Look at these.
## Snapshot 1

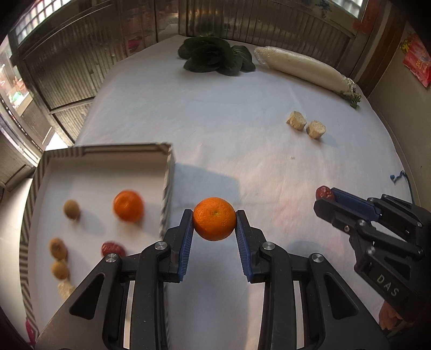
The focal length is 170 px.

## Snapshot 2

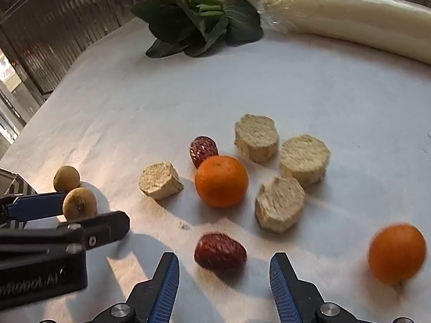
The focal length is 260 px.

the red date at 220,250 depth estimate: 13.1 centimeters
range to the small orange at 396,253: 9.9 centimeters
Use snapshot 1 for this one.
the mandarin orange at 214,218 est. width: 3.0 centimeters
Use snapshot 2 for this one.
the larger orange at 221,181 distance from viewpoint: 14.7 centimeters
